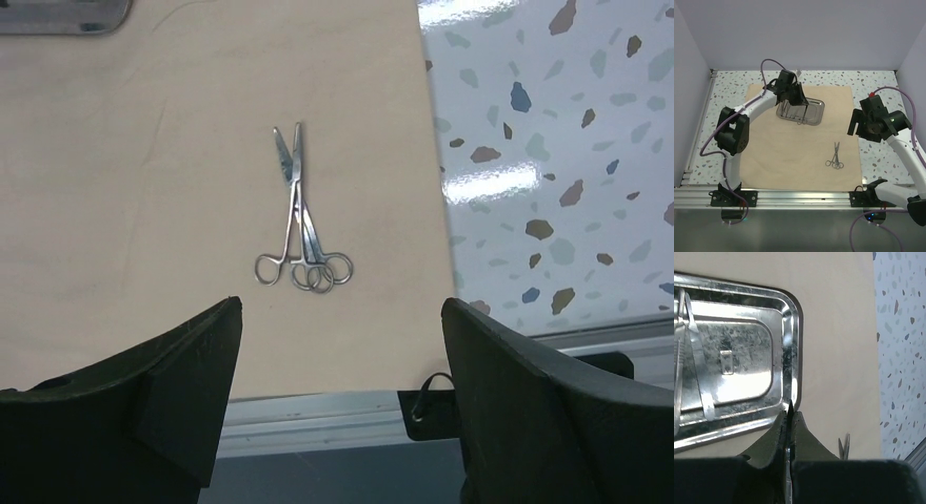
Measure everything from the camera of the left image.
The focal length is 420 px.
Question: Compute the lateral displacement of the scissors seen at (x=310, y=226) from the center of the fingertips. Tell me briefly.
Answer: Something like 1.1 inches to the left.

Question: Along the approach vector, what's the offset from the TCP to the scissors seen at (x=310, y=226)? Tell me briefly.
Answer: The scissors seen at (x=310, y=226): 6.1 inches.

